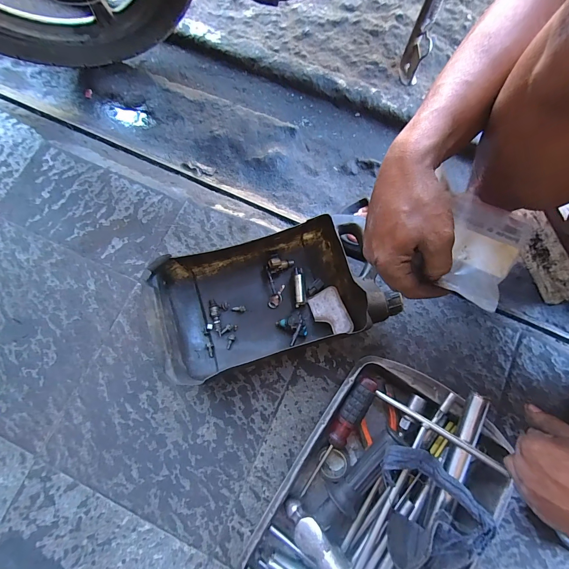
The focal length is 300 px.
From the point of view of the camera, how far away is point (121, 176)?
55.5cm

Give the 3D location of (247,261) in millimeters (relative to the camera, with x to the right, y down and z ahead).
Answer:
(-61, -38, 504)

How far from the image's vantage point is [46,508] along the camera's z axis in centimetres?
44.7

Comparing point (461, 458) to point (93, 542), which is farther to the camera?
point (93, 542)

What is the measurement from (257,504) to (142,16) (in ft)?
2.827

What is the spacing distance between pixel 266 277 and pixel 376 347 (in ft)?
0.687

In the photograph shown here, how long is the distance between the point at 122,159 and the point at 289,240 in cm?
36.4

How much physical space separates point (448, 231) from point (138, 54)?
2.441 feet

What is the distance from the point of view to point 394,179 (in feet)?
0.865

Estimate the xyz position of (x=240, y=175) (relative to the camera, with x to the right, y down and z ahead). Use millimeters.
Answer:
(-86, -214, 596)

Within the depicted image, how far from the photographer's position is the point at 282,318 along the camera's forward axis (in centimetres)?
48.7

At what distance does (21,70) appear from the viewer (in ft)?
2.165

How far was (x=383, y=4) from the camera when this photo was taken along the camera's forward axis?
66.9 centimetres

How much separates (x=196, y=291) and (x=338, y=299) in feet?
0.757

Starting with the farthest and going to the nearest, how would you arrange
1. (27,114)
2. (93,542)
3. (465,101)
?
(27,114) > (93,542) > (465,101)

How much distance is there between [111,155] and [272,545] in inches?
27.58

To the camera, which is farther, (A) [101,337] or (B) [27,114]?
(B) [27,114]

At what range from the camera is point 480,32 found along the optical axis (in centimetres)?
26.0

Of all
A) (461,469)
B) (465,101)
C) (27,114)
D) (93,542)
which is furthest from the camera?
(27,114)

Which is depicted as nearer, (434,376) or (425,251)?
(425,251)

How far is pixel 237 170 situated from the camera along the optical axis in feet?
1.961

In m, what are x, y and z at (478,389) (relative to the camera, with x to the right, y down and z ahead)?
(0.298, 0.162, 0.468)

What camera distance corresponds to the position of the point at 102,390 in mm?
479
